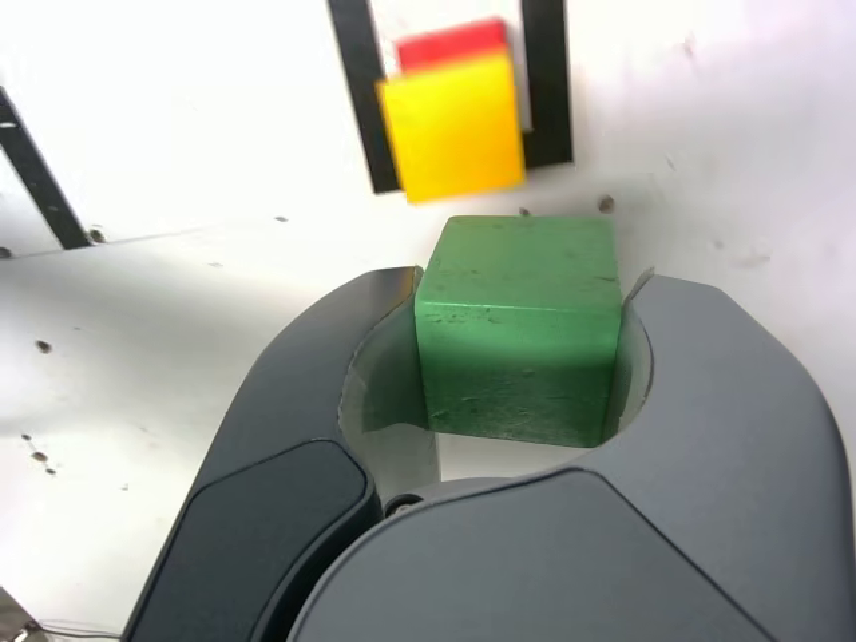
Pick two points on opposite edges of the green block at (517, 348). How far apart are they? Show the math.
Real size ~ 5.3 cm
Edges: (515, 441), (520, 216)
Size in pixels = sqrt((520 - 515)**2 + (441 - 216)**2) = 225 px
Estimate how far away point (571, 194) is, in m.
0.251
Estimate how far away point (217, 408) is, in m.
0.354
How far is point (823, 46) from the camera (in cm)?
20.9
